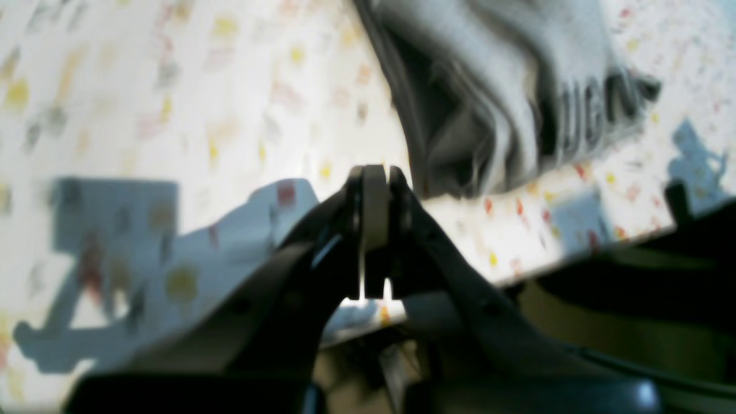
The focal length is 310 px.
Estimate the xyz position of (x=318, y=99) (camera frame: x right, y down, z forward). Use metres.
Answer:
(-0.031, -0.063, 0.177)

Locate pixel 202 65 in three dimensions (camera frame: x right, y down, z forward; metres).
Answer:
(-0.088, -0.074, 0.158)

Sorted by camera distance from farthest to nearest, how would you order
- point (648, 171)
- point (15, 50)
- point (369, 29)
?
point (648, 171), point (369, 29), point (15, 50)

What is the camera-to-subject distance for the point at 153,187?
147 millimetres

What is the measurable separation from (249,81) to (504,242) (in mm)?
190

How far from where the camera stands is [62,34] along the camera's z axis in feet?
0.457

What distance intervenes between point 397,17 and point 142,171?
16.0 centimetres

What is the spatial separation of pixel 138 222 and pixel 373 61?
152 mm

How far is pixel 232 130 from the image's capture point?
0.161 meters

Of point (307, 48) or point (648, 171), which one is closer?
point (307, 48)

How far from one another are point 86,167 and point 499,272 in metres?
0.237

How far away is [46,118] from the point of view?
0.441ft

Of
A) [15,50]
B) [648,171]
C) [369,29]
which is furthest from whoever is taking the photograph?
[648,171]

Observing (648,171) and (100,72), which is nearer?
(100,72)

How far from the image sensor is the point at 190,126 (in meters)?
0.154

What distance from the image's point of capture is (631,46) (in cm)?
28.7

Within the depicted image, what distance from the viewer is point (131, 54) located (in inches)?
5.83

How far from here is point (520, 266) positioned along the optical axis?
0.730 ft

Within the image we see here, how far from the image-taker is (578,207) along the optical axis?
0.241 metres

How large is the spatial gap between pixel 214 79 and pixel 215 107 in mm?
15

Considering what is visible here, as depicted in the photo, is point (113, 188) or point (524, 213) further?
point (524, 213)

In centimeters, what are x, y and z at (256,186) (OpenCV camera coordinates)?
(-6.1, -1.2, 16.1)

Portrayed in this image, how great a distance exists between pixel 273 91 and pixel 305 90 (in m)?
0.017
